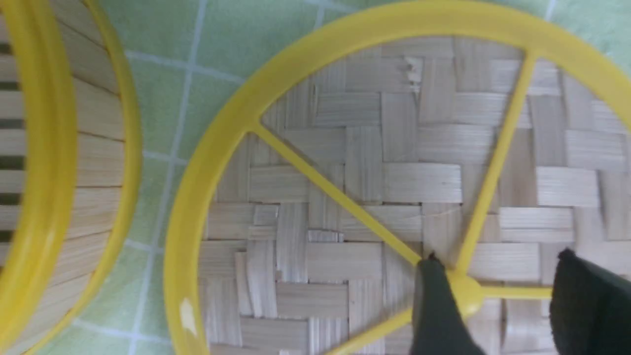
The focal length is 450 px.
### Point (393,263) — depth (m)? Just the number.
0.194

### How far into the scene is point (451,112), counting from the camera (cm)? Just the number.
20.0

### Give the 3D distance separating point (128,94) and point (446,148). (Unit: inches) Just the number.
5.7

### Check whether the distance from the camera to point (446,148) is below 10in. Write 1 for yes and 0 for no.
1

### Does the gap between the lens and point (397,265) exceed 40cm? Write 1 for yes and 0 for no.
0

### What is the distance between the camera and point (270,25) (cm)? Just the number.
20.9

